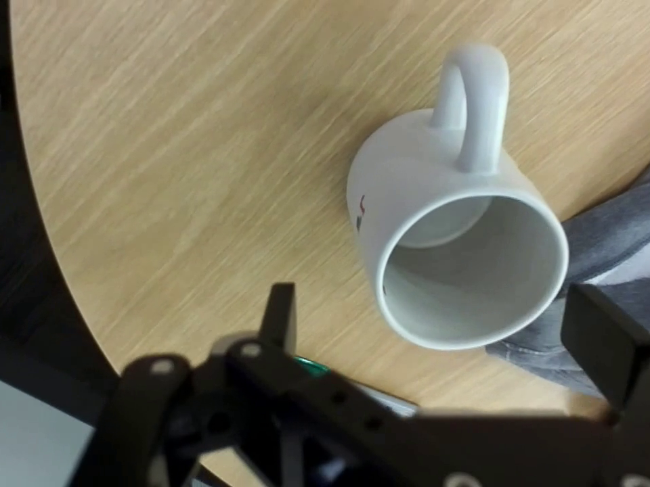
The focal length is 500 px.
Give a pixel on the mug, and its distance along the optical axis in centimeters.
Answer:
(412, 159), 22.8 centimeters

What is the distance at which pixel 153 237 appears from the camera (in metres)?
0.323

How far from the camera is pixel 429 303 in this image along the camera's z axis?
0.264 meters

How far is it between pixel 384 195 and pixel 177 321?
20.4 cm

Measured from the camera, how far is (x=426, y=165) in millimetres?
217

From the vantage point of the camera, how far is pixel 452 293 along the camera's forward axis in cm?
27.3

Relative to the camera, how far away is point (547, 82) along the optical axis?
0.923 feet

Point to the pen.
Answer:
(311, 366)

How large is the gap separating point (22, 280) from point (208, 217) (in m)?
1.157

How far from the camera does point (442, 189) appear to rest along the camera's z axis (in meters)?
0.194

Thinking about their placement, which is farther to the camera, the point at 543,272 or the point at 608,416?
the point at 608,416

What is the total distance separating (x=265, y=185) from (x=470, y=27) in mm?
147

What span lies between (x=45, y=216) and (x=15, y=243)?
3.445 ft

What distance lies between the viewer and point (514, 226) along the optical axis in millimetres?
270

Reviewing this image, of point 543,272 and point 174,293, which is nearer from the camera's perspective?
point 543,272

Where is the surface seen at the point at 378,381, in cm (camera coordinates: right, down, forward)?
(4.3, 11.1, 39.8)

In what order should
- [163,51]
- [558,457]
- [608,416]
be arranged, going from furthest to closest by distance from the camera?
[608,416], [163,51], [558,457]

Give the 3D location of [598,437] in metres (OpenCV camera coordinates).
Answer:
(0.050, 0.035, 0.089)

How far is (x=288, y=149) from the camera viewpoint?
29.6cm
